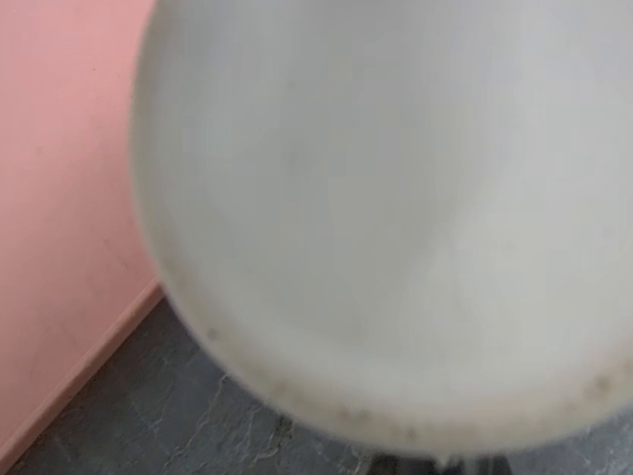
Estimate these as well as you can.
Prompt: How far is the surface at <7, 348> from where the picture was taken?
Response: Depth: 191 millimeters.

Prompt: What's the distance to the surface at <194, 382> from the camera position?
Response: 169 millimeters.

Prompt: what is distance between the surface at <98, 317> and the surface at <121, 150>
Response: Looks like 50 millimeters.

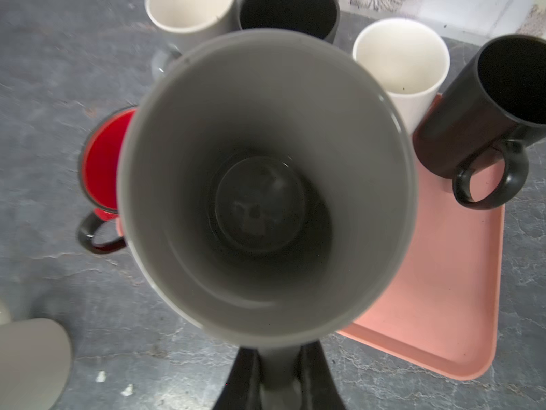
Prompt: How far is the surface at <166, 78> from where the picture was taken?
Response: Depth: 62 millimeters.

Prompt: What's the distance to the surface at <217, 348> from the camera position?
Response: 228 millimeters.

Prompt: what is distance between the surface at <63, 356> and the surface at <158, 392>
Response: Looks like 96 millimeters.

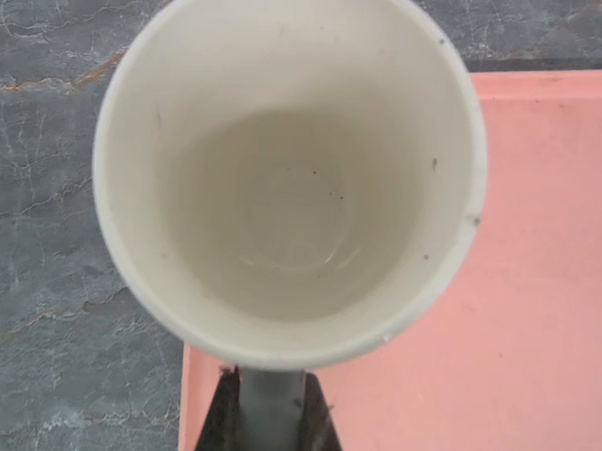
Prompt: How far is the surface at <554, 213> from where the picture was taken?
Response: Depth: 192 millimeters.

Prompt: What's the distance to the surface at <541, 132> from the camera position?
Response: 198 millimeters.

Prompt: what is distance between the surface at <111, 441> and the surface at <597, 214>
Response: Looks like 252 millimeters.

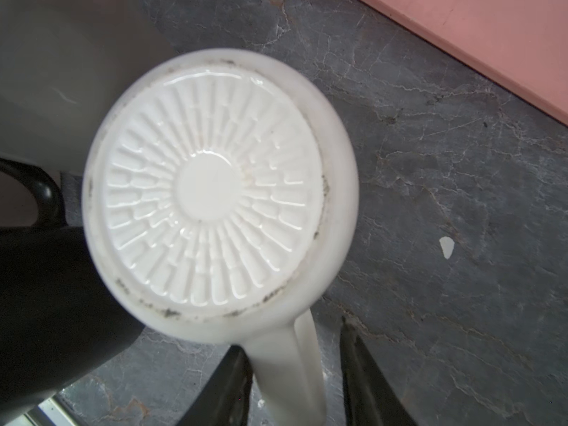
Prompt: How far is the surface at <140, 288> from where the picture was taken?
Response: Depth: 71 millimeters.

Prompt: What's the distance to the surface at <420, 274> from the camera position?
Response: 145 millimeters.

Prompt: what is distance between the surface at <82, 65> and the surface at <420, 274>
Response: Looks like 178 millimeters.

